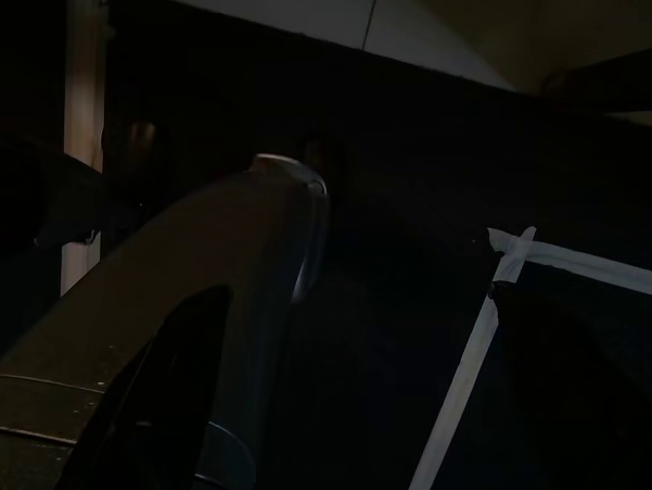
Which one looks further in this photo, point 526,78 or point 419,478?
point 419,478

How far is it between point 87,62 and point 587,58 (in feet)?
2.10

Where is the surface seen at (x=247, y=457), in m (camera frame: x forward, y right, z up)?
(0.117, -0.021, -0.056)

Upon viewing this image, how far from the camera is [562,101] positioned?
1.667 ft

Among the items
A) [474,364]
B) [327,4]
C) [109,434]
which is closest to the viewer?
[109,434]

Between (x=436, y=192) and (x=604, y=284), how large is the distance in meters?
0.26

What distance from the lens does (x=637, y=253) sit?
0.58 m

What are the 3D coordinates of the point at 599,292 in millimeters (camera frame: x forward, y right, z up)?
(593, 369, -64)

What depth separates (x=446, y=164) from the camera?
0.57 metres

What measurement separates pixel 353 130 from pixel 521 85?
8.59 inches

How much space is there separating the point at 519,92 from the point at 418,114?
128mm

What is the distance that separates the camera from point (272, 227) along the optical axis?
187mm

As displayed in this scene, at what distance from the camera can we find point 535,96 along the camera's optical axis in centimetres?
54.8

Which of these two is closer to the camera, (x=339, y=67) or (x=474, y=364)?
(x=339, y=67)

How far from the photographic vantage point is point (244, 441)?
0.387 feet

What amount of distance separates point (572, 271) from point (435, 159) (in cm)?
23.9

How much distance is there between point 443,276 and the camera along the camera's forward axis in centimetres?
61.1

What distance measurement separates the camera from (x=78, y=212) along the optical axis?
39.0 centimetres

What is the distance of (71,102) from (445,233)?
53.8 cm

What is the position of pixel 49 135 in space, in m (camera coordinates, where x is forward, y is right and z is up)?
(0.605, -0.385, 0.153)

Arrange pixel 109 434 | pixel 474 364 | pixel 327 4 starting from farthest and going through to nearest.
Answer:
1. pixel 474 364
2. pixel 327 4
3. pixel 109 434

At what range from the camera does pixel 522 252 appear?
59.1 centimetres

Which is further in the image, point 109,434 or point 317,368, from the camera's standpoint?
point 317,368
